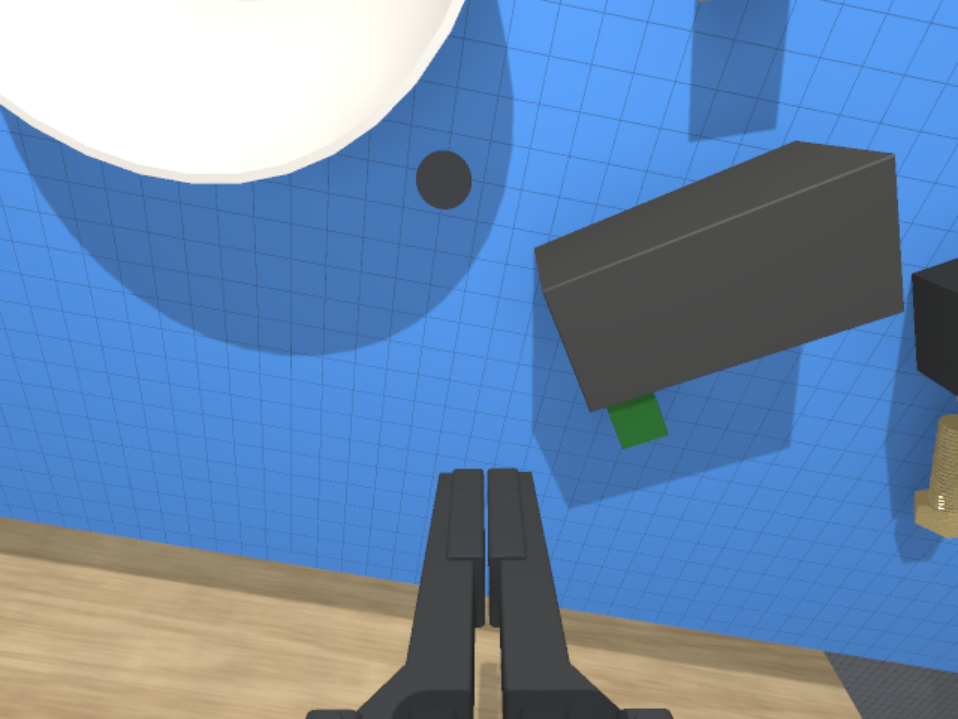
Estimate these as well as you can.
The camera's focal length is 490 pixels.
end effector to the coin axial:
5.0 inches
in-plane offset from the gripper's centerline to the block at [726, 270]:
Right by 3.2 inches, then up by 1.6 inches
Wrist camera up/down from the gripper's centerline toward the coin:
Up
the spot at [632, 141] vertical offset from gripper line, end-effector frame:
Up by 2.9 inches
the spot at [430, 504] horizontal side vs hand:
Left
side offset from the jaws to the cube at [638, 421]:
Right by 2.9 inches
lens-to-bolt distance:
9.9 inches
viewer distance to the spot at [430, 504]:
11.7 inches
